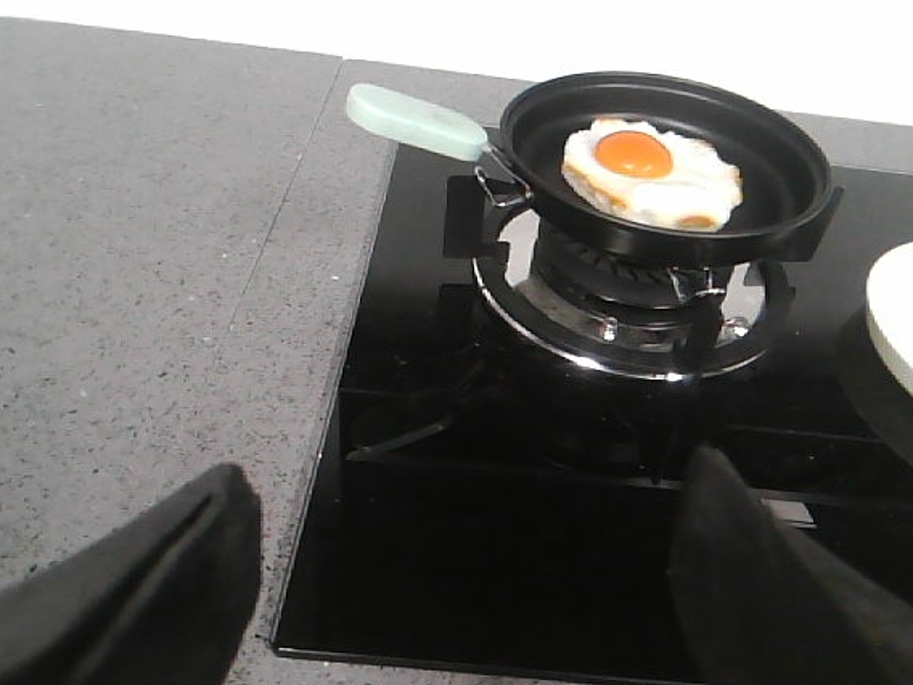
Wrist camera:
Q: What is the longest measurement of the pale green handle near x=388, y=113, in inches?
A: approx. 2.4 in
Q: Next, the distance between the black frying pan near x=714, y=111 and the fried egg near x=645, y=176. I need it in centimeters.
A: approx. 8.8 cm
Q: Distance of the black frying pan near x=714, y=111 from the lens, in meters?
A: approx. 0.449 m
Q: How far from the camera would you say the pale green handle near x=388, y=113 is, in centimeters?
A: approx. 33.2 cm
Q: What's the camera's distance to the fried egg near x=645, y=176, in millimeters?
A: approx. 395 mm
